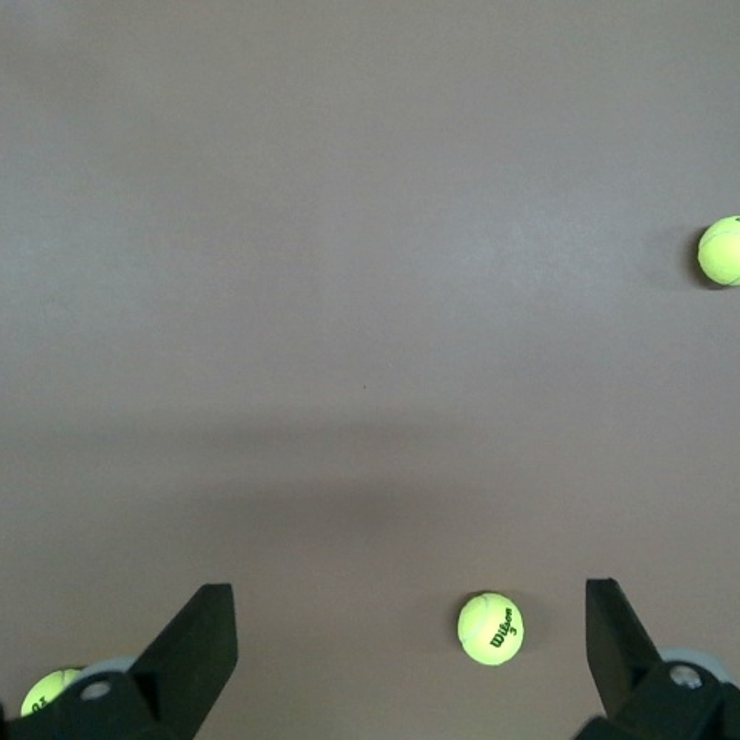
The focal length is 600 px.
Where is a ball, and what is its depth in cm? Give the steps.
Position in the image: (489, 623)
Endpoints: (458, 629), (523, 629)
Size in the image = 523 − 458 = 65 px
Physical size ≈ 6.6 cm
Distance from the camera = focal length × physical size ÷ size in the image = 600 × 6.6 ÷ 65 = 60.9 cm
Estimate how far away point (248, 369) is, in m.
0.627
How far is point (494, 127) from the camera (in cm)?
60.5
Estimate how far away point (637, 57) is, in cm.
59.9
